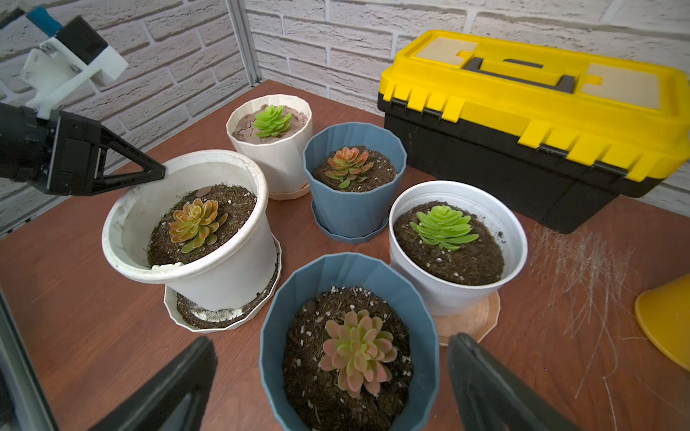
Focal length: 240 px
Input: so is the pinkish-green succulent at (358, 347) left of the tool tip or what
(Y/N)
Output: N
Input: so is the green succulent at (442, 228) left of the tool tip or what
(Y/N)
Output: N
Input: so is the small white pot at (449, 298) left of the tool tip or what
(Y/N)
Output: N
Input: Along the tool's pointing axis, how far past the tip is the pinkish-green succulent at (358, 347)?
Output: 7.1 centimeters
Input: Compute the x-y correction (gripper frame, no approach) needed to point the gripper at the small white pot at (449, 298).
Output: 11.0 centimeters to the right and 8.4 centimeters down
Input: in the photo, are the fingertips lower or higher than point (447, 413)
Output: higher
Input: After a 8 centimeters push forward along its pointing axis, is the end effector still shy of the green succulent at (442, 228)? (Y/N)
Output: Y
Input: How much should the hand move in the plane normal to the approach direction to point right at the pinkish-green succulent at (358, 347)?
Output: 2.0 centimeters to the right and 9.8 centimeters down
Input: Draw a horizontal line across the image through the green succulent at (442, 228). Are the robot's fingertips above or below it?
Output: below
